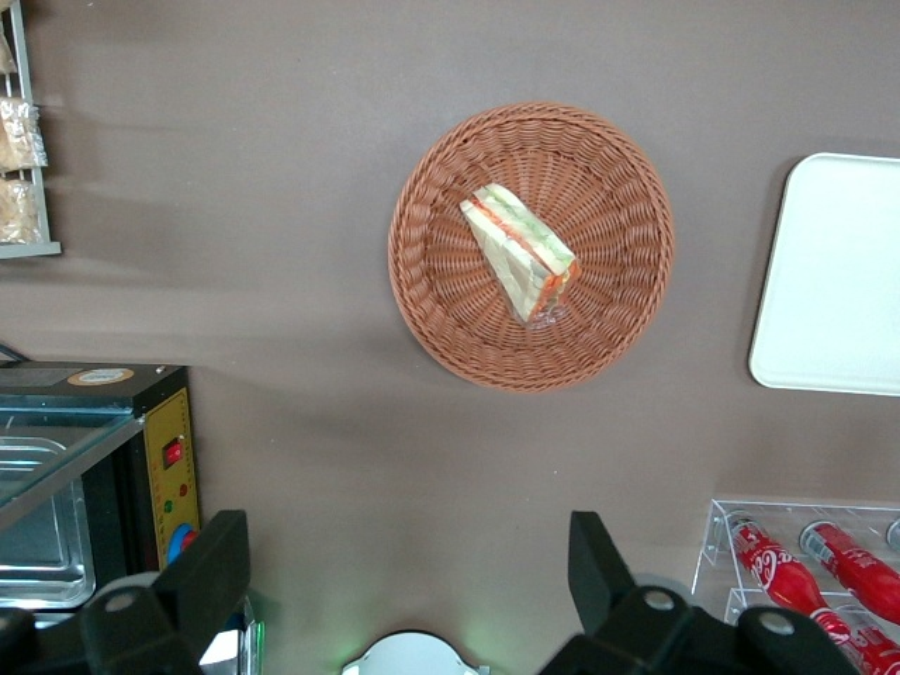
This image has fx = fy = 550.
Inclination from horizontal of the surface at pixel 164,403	89 degrees
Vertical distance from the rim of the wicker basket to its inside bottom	1.7 inches
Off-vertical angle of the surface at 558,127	36 degrees
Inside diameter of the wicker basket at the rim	10.9 inches
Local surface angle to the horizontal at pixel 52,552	2 degrees
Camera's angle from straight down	12 degrees
